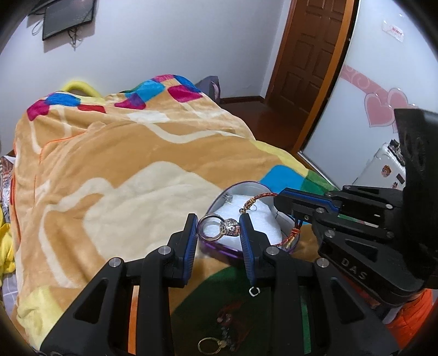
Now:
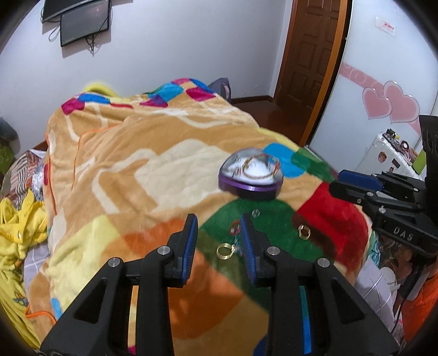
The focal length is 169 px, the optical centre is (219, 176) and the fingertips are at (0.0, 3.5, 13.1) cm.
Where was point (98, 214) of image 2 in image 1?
[46, 273]
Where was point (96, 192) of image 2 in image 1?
[42, 240]
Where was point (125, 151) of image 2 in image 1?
[75, 180]
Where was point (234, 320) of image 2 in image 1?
out of view
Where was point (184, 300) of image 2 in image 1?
out of view
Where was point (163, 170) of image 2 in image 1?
[120, 213]
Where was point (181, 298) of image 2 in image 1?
out of view
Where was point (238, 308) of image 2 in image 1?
out of view
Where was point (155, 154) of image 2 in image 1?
[111, 186]
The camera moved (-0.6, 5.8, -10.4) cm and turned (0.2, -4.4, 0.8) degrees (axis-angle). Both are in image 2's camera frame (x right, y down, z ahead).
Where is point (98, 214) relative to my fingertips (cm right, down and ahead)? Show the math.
Same point in image 1: (46, 273)
Lens distortion: too large to triangulate
Depth by eye ≈ 20.1 cm
Right of the camera ≈ -18.2 cm
Down from the camera ≈ 5.7 cm
From the fingertips = (right, down, depth) - fingertips = (-18.2, 5.7, 20.1) - (0.0, 3.5, 13.1) = (-18.2, 2.2, 7.0) cm
Between the fingers? no
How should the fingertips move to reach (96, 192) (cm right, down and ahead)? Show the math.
Same point in image 1: (42, 240)
Lens distortion: too large to triangulate
Depth by eye ≈ 22.6 cm
Right of the camera ≈ -20.7 cm
Down from the camera ≈ 2.6 cm
From the fingertips = (right, down, depth) - fingertips = (-20.7, 2.6, 22.6) - (0.0, 3.5, 13.1) = (-20.7, -0.9, 9.5) cm
Between the fingers? no
